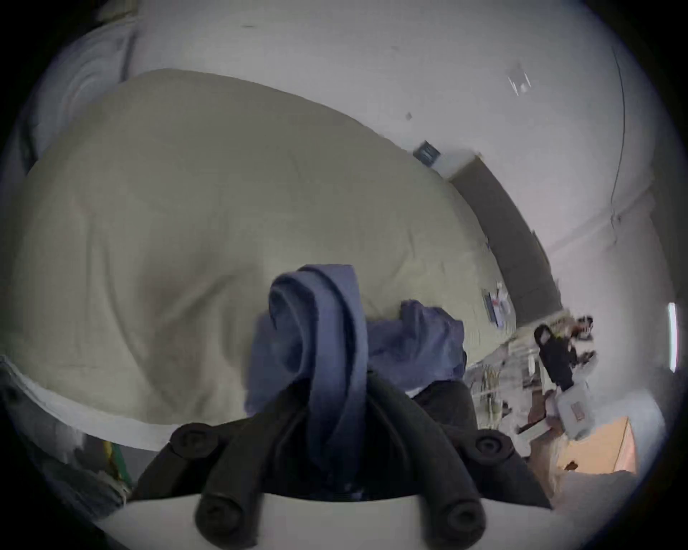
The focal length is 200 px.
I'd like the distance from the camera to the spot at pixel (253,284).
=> About 26.1 cm
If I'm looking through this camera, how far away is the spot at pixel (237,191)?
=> About 30.0 cm
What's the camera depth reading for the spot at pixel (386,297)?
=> About 40.5 cm
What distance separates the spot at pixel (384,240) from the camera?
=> About 48.7 cm
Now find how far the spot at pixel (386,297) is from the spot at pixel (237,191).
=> About 34.5 cm
